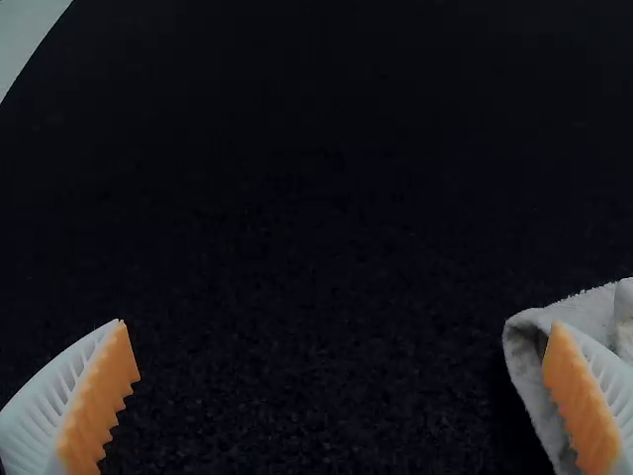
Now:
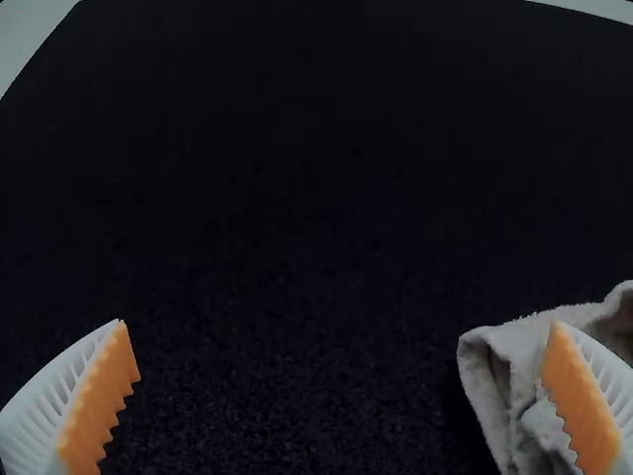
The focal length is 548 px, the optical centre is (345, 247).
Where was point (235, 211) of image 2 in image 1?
[258, 198]
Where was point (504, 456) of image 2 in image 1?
[556, 446]
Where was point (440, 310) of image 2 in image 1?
[480, 292]
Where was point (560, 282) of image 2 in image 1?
[599, 257]
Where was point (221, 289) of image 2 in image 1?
[247, 282]
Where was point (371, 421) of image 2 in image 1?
[414, 414]
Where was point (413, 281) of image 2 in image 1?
[450, 263]
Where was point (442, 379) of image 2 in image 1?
[487, 366]
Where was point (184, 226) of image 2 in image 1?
[205, 217]
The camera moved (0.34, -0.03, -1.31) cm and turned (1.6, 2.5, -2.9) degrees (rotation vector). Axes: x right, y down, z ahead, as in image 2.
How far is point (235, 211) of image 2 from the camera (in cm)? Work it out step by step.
In image 1: (258, 198)
Lens distortion: small
Without the rotation = (258, 198) rotated by (-1.6, -2.5, 2.9) degrees = (236, 208)
Shift in y = 208 - 211 = -3 px, too small to triangulate
Estimated depth: about 25.9 cm
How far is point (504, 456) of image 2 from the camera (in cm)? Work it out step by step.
In image 1: (556, 446)
Lens distortion: too large to triangulate
Estimated depth: about 17.2 cm
